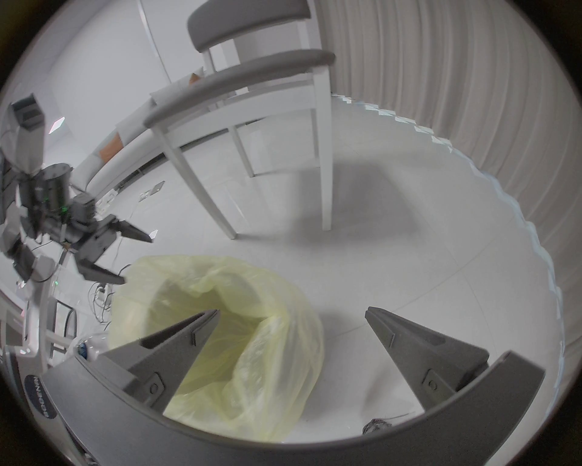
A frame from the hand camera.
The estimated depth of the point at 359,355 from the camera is two hundred eighty-three millimetres.
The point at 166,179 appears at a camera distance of one thousand eighty-two millimetres.
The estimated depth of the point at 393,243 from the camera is four hundred eighteen millimetres.
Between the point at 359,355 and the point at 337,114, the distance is one thousand six hundred fifty-three millimetres.
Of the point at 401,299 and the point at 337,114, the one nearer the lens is the point at 401,299.
